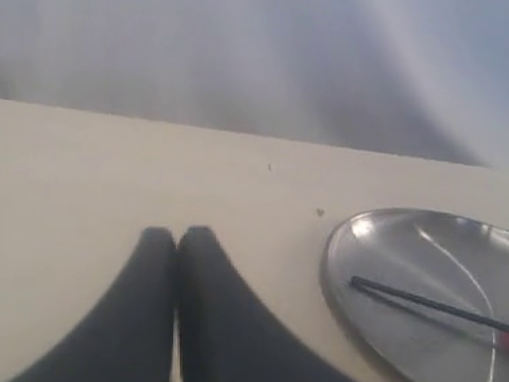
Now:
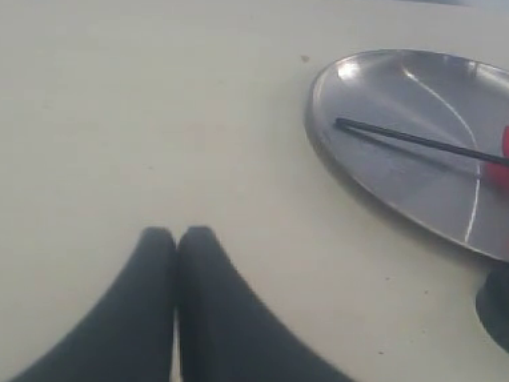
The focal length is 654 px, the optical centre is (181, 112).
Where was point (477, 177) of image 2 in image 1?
[493, 347]
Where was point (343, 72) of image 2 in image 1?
[357, 229]
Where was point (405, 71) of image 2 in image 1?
[420, 231]
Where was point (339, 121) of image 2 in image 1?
[354, 280]
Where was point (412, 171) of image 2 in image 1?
[427, 337]
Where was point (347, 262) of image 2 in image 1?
out of view
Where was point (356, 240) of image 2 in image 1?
out of view
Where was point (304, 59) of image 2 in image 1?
[319, 212]
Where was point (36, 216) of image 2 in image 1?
hidden
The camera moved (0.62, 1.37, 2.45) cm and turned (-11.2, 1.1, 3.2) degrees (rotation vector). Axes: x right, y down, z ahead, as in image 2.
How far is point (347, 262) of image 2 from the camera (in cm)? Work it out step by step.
Match in image 1: out of view, so can't triangulate
Depth ≈ 38.7 cm
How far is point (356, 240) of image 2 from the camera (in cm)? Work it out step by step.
Match in image 1: out of view, so can't triangulate
Depth ≈ 40.5 cm
